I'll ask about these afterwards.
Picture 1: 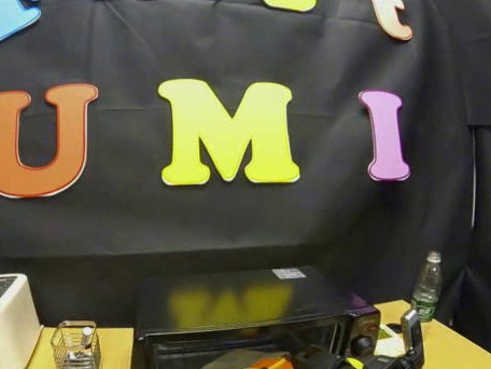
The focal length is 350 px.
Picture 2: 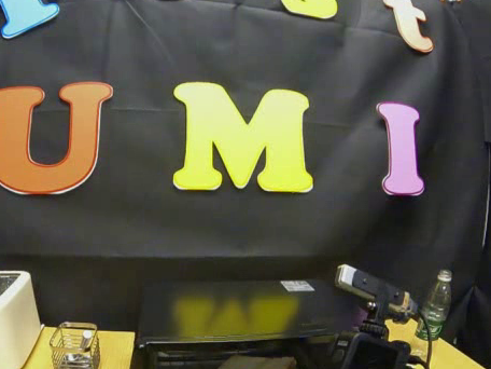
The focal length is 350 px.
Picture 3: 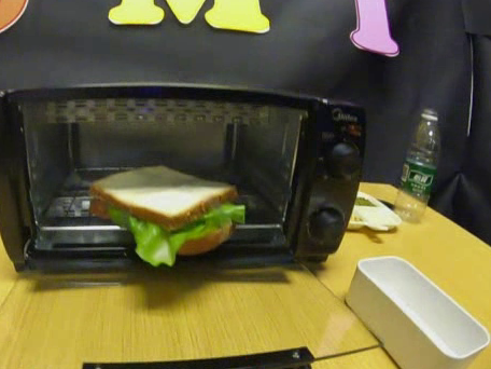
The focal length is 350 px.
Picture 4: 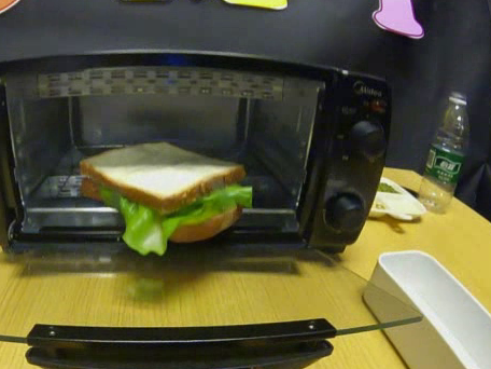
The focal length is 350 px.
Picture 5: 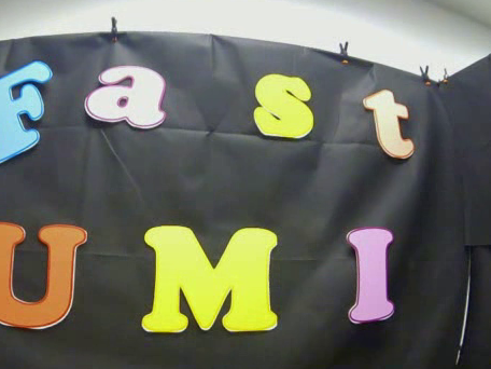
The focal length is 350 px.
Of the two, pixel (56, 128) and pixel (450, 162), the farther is pixel (450, 162).
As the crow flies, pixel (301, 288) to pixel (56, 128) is 30 in.
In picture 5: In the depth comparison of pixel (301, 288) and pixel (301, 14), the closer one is pixel (301, 288).
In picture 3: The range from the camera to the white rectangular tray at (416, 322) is 8 in.
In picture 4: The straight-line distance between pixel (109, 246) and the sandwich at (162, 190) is 3 in.
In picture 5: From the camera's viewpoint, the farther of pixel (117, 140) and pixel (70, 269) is pixel (117, 140).
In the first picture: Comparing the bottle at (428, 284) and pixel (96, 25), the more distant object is pixel (96, 25).
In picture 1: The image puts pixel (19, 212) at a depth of 24 in.
